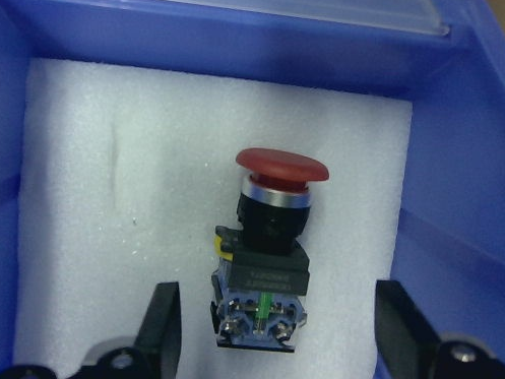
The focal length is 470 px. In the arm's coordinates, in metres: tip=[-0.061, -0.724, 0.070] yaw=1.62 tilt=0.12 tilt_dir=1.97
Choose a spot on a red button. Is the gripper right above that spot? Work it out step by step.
Red button: pixel (267, 237)
Going straight down, the gripper lands at: (262, 274)
Gap right in the picture ≈ 0.003 m
Gap up in the picture ≈ 0.014 m
Picture right, in the arm's axes = (cos(yaw), sin(yaw)) = (cos(1.62), sin(1.62)) = (-0.049, 0.999)
Picture up, in the arm's axes = (-sin(yaw), cos(yaw)) = (-0.999, -0.049)
Move = gap right × picture right + gap up × picture up = 0.003 × (-0.049, 0.999) + 0.014 × (-0.999, -0.049) = (-0.014, 0.002) m
New position = tip + move = (-0.061, -0.724) + (-0.014, 0.002) = (-0.075, -0.722) m
Distance to move = √((-0.014)² + 0.002²) = 0.014 m
Lined up (within 0.02 m)? 0.014 < 0.02, so yes
